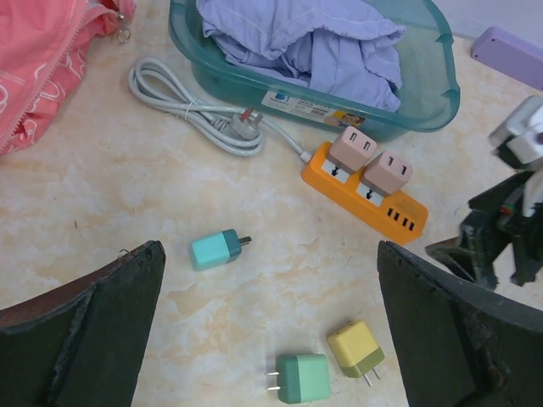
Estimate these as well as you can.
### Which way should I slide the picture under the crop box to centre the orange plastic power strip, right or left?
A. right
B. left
B

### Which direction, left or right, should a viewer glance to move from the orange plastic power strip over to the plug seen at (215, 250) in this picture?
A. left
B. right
A

